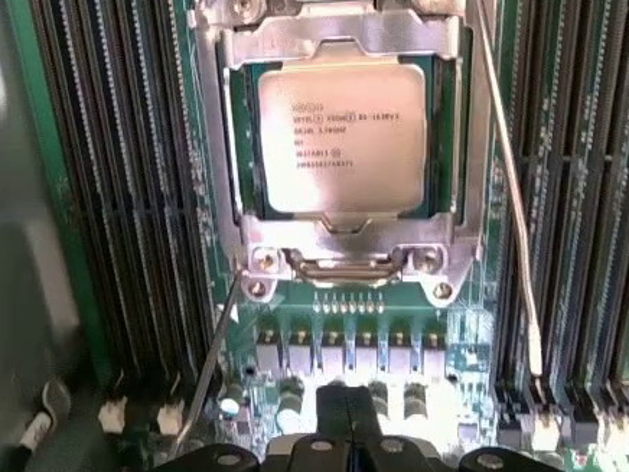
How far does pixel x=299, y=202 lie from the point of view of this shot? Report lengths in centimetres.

15.7 centimetres

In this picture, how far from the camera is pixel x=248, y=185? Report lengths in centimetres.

16.2 centimetres

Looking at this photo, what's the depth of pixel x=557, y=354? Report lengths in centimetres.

17.1 centimetres

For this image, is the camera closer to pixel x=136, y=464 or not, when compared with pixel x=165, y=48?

no

